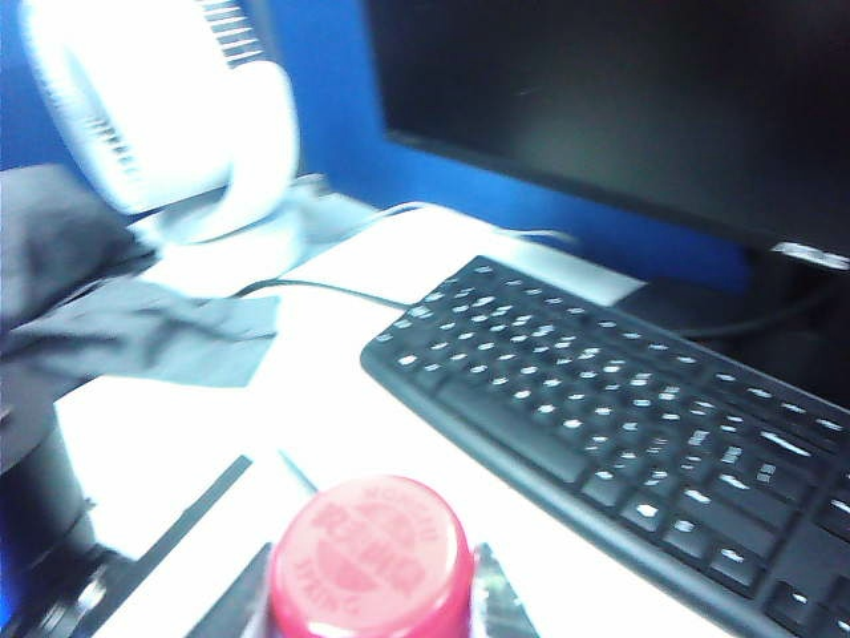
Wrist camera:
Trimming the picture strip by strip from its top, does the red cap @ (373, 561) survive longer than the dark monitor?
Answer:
yes
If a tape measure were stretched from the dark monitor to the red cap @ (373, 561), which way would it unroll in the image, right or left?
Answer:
left
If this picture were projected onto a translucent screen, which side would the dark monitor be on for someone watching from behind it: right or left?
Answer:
left
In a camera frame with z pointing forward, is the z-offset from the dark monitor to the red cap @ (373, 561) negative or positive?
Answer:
negative
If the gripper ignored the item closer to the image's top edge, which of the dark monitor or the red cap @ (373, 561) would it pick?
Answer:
the red cap
